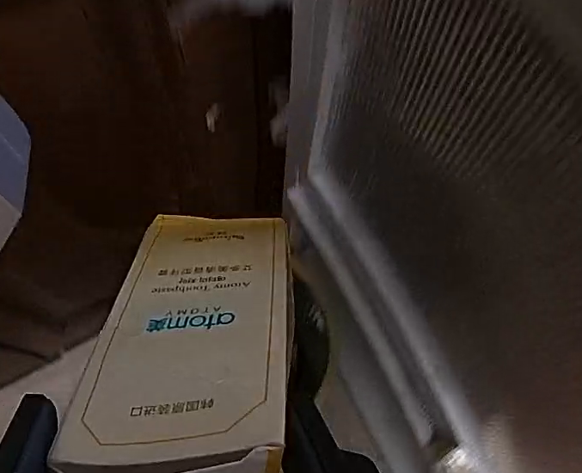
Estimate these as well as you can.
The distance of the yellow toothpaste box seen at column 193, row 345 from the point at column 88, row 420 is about 0.029 m.
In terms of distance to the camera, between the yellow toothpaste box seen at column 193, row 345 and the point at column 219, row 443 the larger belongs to the yellow toothpaste box seen at column 193, row 345.
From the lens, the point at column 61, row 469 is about 0.087 m away.
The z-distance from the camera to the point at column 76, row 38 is 0.268 m.
